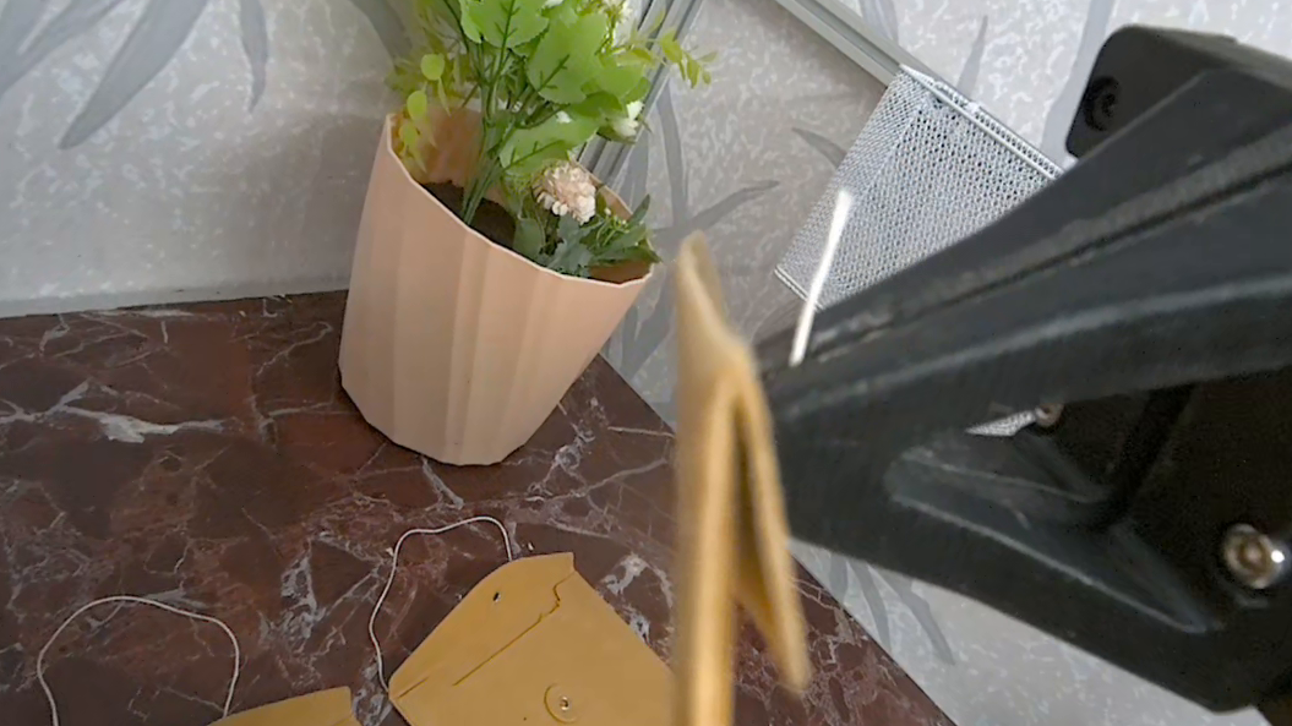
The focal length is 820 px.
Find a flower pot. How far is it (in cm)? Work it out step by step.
Location: (469, 333)
Edges: (354, 258), (569, 385)
Apparent size = sqrt((569 - 354)^2 + (385 - 258)^2) = 250 px
True size: about 16.2 cm
Distance = focal length * true size / apparent size = 820 * 16.2 / 250 = 53.1 cm
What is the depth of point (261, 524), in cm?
49.3
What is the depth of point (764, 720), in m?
0.593
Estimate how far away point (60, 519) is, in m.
0.431
